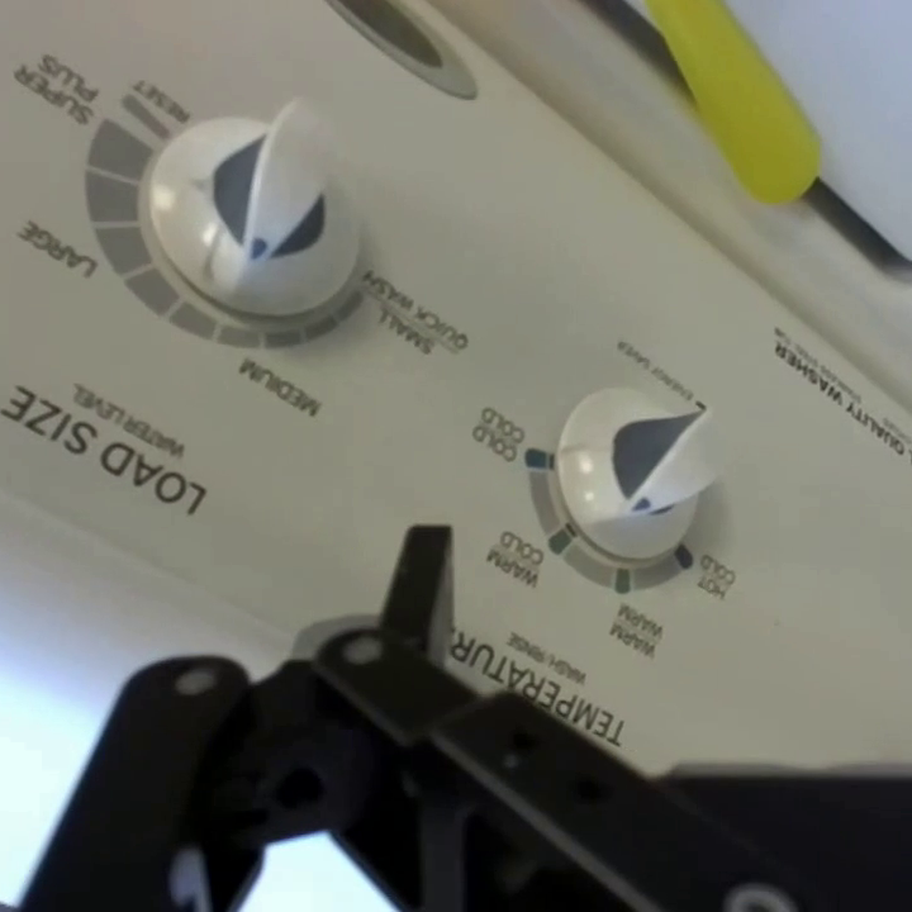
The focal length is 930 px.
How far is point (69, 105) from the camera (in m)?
0.165
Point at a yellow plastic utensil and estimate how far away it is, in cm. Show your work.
Pixel: (760, 128)
Edge pixels: (700, 113), (771, 68)
Apparent span = √((771 - 700)² + (113 - 68)²) = 84 px
True span ≈ 2.1 cm
Depth = focal length × true span / apparent span = 930 × 2.1 / 84 = 23.2 cm
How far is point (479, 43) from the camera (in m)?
0.245
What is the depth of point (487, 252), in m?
0.207
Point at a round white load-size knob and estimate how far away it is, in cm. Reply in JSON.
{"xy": [253, 219], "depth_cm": 15.5}
